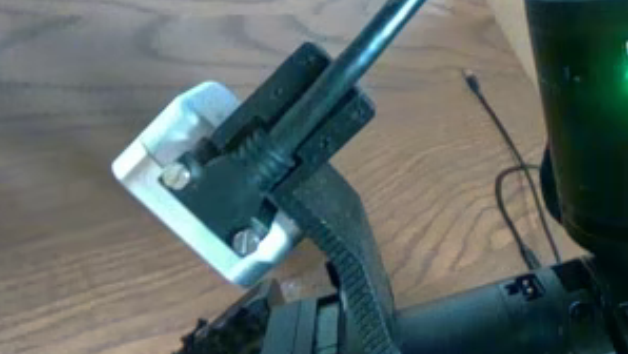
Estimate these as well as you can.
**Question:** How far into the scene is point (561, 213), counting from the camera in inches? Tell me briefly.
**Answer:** 6.1 in from the camera.

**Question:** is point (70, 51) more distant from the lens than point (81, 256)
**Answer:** Yes

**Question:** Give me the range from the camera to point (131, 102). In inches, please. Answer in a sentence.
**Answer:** I'd say 20.2 in.

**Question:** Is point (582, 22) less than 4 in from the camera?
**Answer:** No

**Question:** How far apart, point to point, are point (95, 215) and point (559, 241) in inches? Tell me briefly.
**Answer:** 20.7 in

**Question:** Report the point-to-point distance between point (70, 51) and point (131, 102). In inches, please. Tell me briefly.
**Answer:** Approximately 2.0 in.

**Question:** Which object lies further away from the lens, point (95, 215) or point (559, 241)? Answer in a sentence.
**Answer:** That would be point (559, 241).

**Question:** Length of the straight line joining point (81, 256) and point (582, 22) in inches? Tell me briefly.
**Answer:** ~14.7 in

